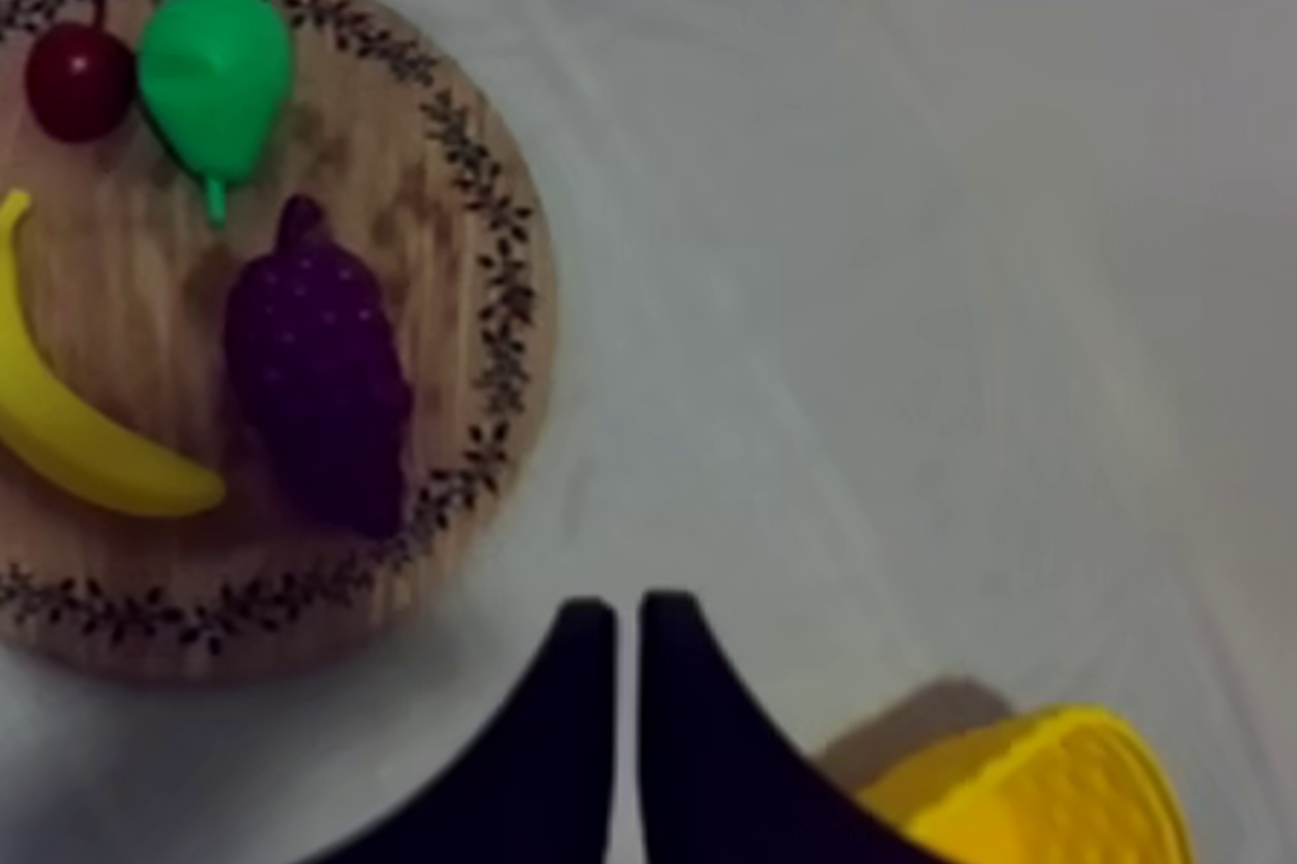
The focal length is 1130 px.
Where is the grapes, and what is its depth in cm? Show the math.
Position in the image: (322, 374)
Edges: (276, 245), (364, 535)
Size in pixels = √((364 − 276)² + (535 − 245)²) = 303 px
Actual size ≈ 11.0 cm
Depth = focal length × actual size ÷ size in pixels = 1130 × 11.0 ÷ 303 = 41.0 cm
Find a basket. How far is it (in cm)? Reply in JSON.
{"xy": [1058, 824], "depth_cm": 48.2}
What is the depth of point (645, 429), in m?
0.477
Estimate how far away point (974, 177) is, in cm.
59.7
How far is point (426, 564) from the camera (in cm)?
41.2
